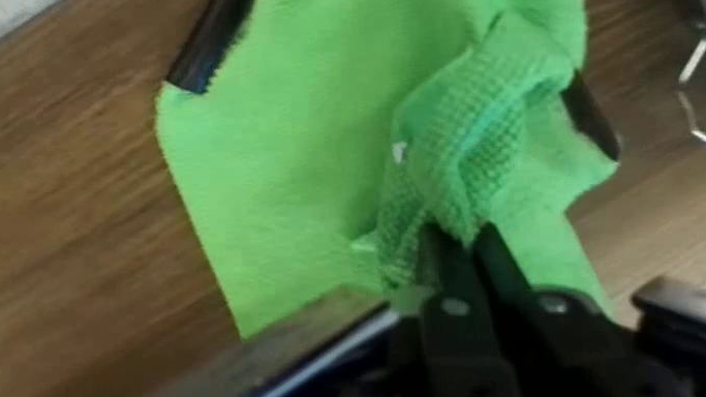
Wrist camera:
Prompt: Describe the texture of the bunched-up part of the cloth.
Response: A waffle-like grid

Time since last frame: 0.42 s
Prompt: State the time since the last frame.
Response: The time since the last frame is 0.42 s.

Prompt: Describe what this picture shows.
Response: A dark gripper is at a bunched-up part of a green cloth that lies on a brown wood-grained surface, with dark objects at the cloth's edges.

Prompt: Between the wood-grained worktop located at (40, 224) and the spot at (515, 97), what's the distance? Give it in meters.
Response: 0.161

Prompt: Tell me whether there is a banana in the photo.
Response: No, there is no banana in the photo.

